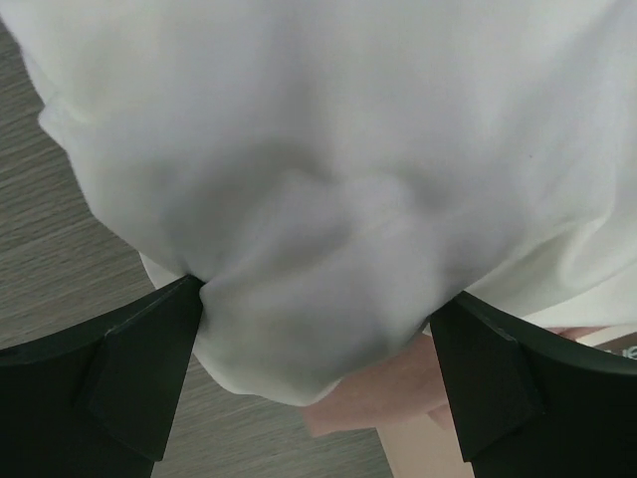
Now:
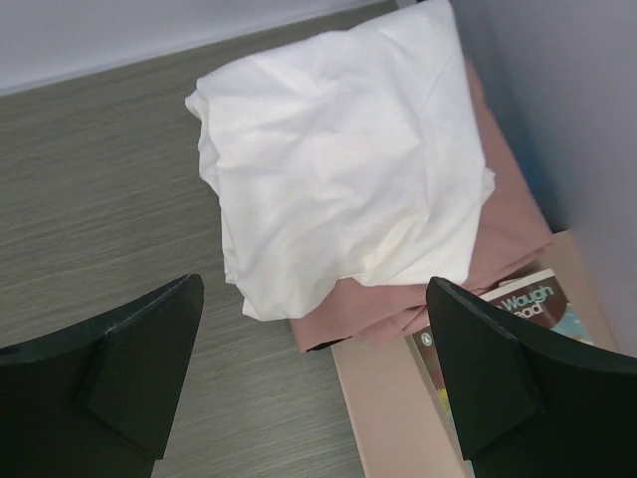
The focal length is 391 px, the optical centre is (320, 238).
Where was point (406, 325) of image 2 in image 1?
hidden
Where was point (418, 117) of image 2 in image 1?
out of view
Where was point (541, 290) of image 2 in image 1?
out of view
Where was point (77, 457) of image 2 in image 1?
on the gripper
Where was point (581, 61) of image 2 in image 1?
out of view
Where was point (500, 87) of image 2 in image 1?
out of view
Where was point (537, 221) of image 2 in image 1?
out of view
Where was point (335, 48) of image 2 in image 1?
out of view
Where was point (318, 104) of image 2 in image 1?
out of view
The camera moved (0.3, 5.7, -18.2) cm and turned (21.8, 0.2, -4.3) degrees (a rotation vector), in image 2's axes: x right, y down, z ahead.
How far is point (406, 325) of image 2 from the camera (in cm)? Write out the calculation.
Match in image 1: hidden, so can't triangulate
Depth: about 31.2 cm
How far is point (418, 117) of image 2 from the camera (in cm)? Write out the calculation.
Match in image 1: out of view, so can't triangulate
Depth: about 29.7 cm
